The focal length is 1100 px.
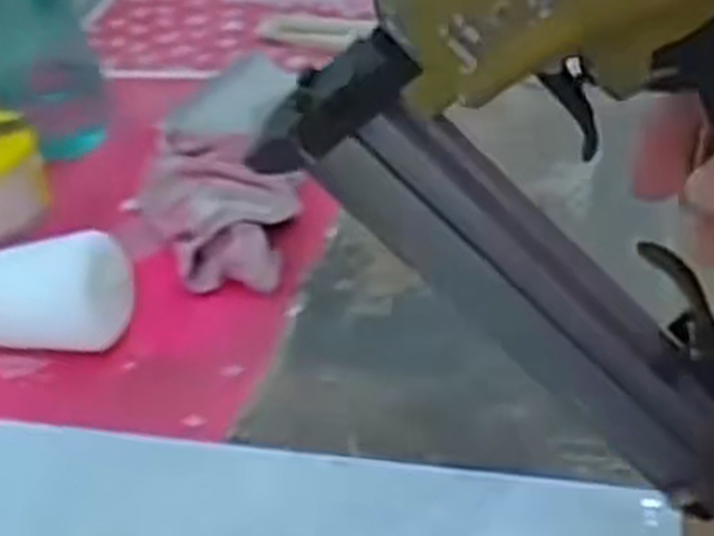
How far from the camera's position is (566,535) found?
47.2cm

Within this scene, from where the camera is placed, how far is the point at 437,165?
0.316 meters

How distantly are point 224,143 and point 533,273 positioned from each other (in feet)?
1.380

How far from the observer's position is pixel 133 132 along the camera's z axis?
817 mm

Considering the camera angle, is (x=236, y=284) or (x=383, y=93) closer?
(x=383, y=93)

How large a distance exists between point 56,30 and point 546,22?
0.608m

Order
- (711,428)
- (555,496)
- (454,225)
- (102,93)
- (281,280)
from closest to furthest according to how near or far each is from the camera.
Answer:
(454,225)
(711,428)
(555,496)
(281,280)
(102,93)

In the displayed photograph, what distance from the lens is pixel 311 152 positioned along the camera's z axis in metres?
0.308

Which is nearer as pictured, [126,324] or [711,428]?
[711,428]

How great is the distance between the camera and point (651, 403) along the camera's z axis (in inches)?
14.35

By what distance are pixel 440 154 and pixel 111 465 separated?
0.920 ft

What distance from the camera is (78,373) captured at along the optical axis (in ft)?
1.986

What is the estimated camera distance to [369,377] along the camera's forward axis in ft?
1.884

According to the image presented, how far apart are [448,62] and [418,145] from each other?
0.044m

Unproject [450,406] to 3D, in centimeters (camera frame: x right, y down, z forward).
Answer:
(4.6, 6.8, 55.0)

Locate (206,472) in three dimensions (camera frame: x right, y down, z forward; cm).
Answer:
(-7.0, 9.5, 51.4)

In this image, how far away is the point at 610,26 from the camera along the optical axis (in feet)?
0.856

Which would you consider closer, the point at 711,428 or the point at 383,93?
the point at 383,93

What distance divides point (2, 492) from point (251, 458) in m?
0.117

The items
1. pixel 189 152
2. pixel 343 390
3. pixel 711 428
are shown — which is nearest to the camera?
pixel 711 428

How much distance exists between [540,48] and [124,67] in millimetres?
682

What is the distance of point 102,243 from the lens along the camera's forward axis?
62.2 cm

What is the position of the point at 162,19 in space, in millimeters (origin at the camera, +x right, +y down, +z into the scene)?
(-174, -222, 968)
